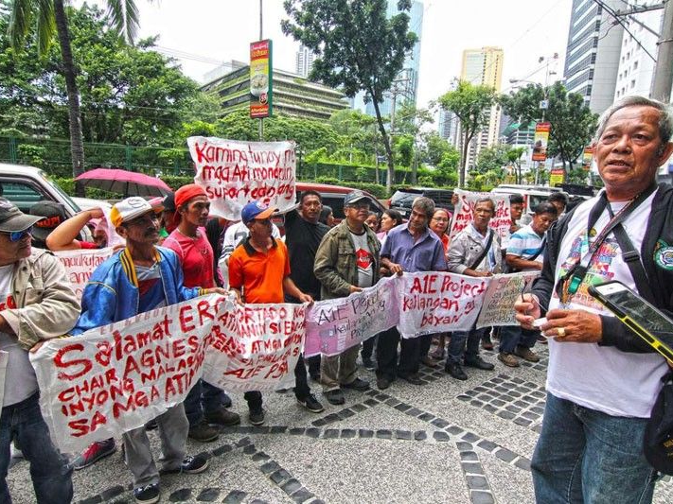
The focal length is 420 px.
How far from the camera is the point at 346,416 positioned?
3665 mm

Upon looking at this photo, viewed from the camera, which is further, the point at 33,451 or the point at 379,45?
the point at 379,45

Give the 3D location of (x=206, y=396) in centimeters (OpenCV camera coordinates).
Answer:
(-107, 120, 348)

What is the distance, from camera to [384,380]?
429 cm

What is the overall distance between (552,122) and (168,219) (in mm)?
38585

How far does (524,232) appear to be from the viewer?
197 inches

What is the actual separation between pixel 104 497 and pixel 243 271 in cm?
175

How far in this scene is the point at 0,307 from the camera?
2050 millimetres

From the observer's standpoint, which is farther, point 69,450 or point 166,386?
point 166,386

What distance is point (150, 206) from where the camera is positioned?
2529 millimetres

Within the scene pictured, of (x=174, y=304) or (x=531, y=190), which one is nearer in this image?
(x=174, y=304)

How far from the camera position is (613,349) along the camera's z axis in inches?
60.7

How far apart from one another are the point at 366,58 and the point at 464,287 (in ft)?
69.7

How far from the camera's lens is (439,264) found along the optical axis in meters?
4.53

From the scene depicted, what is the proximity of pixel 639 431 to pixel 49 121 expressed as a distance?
26042mm

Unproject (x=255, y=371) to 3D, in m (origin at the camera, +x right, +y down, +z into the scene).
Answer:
(-0.66, 0.96, 3.38)

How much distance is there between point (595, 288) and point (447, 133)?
271 feet

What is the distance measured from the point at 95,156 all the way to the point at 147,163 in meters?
2.31

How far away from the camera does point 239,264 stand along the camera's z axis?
3452 mm

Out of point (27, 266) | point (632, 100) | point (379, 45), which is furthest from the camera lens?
point (379, 45)

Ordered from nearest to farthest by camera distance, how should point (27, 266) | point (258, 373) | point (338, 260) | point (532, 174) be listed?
point (27, 266), point (258, 373), point (338, 260), point (532, 174)

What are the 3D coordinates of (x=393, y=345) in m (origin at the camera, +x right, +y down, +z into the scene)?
(0.61, 1.00, 4.43)

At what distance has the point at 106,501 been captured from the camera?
103 inches
